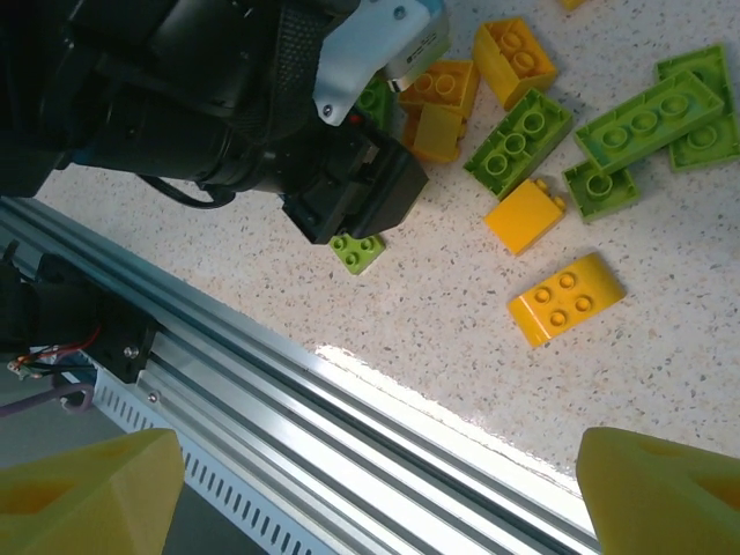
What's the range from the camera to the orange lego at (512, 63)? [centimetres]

27.2 cm.

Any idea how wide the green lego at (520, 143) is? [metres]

0.035 m.

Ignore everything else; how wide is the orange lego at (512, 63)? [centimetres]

3.9 cm.

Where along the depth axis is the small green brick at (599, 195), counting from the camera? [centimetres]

25.7 cm.

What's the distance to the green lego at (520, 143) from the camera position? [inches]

11.1 in.

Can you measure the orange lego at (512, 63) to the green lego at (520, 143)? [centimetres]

4.8 cm.

